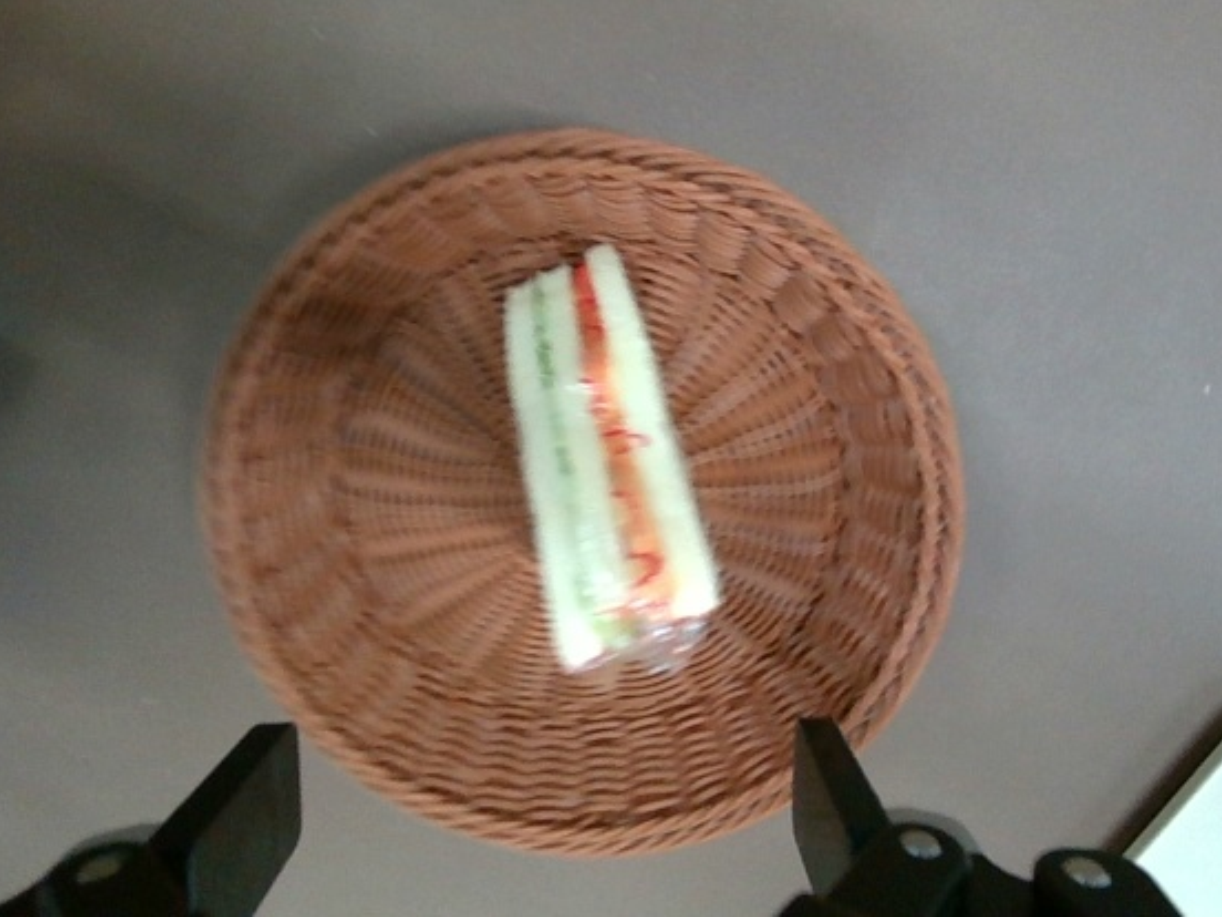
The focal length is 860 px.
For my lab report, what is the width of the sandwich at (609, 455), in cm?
I'd say 5.2 cm.

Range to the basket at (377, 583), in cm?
Maybe 38.0 cm.

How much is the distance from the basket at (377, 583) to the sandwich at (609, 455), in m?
0.161 m or so.

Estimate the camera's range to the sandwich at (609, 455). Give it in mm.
It's roughly 281 mm from the lens.

